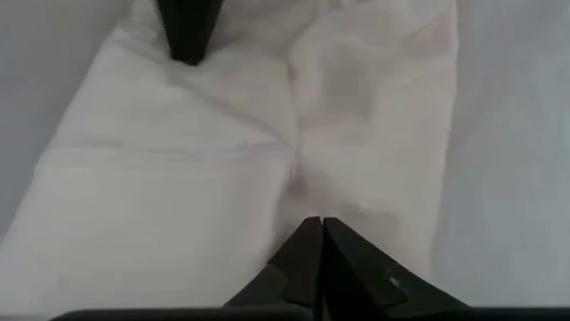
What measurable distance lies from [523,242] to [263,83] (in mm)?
106

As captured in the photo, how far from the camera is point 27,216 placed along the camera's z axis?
0.403 ft

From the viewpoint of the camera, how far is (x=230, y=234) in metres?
0.118

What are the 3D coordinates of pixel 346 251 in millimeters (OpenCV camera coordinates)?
(14, 20, 80)

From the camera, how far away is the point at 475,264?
0.108 meters

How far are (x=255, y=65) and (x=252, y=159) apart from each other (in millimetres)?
44

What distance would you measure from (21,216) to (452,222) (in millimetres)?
145

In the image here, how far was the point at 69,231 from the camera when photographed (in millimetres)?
121

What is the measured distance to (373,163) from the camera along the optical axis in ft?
0.417

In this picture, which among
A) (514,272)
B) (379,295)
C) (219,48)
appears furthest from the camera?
(219,48)

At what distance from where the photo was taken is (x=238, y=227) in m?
0.119

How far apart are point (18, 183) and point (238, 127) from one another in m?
0.082

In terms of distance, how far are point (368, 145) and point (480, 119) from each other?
0.044m

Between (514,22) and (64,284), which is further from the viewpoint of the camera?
(514,22)

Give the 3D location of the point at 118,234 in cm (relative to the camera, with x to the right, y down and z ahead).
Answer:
(-5.6, 2.5, 12.0)

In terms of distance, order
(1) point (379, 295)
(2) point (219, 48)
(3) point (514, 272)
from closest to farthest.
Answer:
(1) point (379, 295)
(3) point (514, 272)
(2) point (219, 48)

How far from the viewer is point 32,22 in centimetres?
16.8

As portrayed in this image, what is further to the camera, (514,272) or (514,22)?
(514,22)

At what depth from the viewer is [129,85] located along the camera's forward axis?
0.146 m

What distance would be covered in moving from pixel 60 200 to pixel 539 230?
160 mm

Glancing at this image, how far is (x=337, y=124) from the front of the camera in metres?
0.134

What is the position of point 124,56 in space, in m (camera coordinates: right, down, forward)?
(-0.068, -0.044, 0.154)

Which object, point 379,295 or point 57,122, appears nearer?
point 379,295
